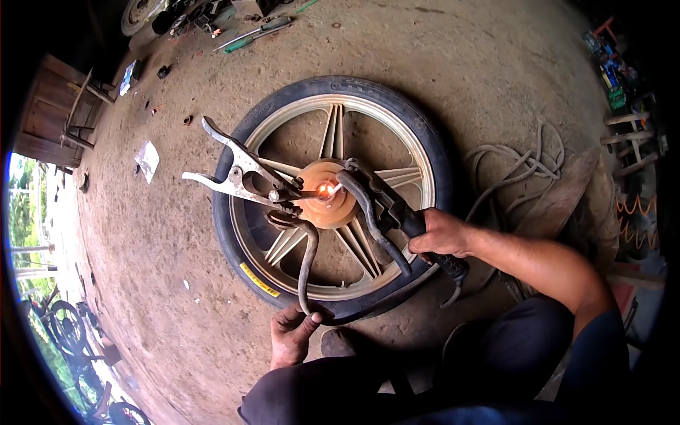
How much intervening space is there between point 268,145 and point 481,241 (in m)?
0.535

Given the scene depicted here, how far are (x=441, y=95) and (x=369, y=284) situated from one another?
21.20 inches

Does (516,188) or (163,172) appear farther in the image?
(163,172)

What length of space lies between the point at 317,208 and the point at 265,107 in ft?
0.929

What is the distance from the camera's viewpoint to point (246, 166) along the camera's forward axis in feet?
0.814

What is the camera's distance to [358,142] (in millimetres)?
527

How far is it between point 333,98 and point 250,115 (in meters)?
0.207

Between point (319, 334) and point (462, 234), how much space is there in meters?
0.439

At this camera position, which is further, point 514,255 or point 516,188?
point 516,188

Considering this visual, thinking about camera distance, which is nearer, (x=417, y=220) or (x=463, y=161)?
(x=417, y=220)

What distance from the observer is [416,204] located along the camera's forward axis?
1.670ft

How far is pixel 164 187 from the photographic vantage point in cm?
56.3

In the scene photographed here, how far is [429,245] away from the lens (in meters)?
0.304

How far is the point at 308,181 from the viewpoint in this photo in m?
0.451

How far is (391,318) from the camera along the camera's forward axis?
0.509 metres

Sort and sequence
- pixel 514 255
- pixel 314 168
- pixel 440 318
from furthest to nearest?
1. pixel 440 318
2. pixel 314 168
3. pixel 514 255

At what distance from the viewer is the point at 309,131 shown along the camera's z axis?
534 mm

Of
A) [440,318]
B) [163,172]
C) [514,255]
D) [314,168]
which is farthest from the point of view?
[163,172]

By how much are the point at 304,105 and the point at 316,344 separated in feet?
2.061

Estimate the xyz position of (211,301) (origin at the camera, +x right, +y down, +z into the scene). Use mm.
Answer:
(-405, 290, 541)

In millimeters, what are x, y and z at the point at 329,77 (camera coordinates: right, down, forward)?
(-33, -320, 465)

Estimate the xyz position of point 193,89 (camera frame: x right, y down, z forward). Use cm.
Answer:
(-55.3, -43.9, 57.8)

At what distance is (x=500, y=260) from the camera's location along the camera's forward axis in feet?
0.847
